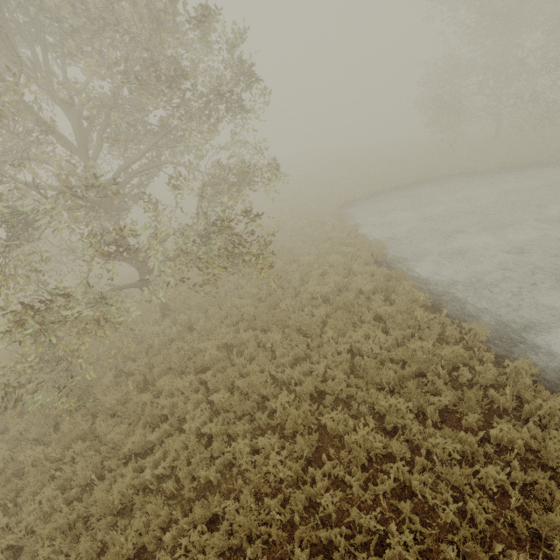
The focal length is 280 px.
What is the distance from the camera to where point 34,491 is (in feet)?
20.8

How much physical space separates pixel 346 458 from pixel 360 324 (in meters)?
4.02

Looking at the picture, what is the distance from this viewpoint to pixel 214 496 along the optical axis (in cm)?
568

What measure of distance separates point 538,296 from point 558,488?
6240 mm

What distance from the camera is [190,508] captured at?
5586mm

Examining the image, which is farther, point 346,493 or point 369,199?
point 369,199

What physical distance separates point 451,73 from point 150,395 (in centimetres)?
3288

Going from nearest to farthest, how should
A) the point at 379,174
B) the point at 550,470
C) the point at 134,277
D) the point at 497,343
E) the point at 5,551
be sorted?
1. the point at 550,470
2. the point at 5,551
3. the point at 497,343
4. the point at 134,277
5. the point at 379,174

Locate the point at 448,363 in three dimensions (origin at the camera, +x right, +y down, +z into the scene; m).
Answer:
(3.99, 1.98, 6.63)

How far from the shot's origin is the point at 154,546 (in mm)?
5105

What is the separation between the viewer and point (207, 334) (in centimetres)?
1018

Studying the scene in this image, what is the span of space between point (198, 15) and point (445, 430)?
10.2 m

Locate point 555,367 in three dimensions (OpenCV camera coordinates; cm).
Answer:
(641, 205, 652)

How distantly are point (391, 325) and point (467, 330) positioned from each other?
1873mm

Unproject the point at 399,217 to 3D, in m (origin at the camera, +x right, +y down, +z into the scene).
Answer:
(7.05, -3.69, 16.53)

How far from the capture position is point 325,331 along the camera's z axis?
9.19 meters

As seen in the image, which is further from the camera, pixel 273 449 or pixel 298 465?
pixel 273 449

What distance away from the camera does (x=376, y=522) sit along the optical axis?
15.7 ft

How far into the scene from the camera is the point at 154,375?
8805 millimetres

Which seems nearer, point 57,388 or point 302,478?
point 302,478

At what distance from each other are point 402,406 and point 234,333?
5627mm

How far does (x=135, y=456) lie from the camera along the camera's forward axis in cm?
684

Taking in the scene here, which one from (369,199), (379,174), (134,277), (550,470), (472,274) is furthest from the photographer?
(379,174)
